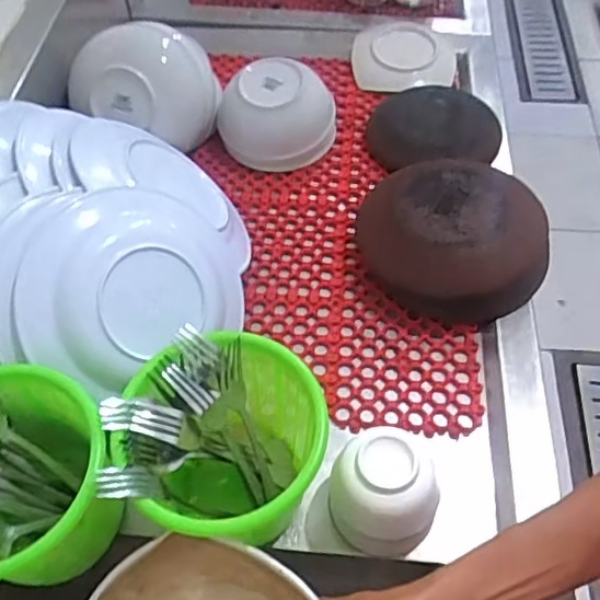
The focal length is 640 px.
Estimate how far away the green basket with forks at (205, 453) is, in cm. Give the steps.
Opposite edges: (100, 421), (329, 421)
Actual size ≈ 19.0 cm
Size in pixels = 329 − 100 = 229 px
Distance = focal length × actual size ÷ size in pixels = 640 × 19.0 ÷ 229 = 53.1 cm
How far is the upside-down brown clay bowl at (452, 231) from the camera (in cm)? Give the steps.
Opposite edges: (355, 239), (550, 239)
Actual size ≈ 21.0 cm
Size in pixels = 550 − 355 = 195 px
Distance = focal length × actual size ÷ size in pixels = 640 × 21.0 ÷ 195 = 68.9 cm
